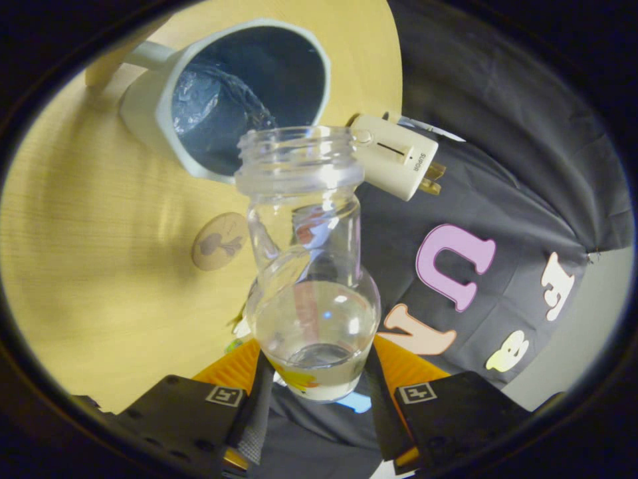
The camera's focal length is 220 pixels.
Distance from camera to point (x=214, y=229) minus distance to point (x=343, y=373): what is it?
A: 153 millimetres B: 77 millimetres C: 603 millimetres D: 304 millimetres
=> A: 153 millimetres
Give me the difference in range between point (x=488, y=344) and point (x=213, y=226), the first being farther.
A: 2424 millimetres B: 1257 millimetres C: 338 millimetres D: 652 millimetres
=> C: 338 millimetres
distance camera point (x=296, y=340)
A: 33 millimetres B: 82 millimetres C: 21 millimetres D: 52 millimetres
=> B: 82 millimetres
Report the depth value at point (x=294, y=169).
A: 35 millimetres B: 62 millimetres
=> B: 62 millimetres
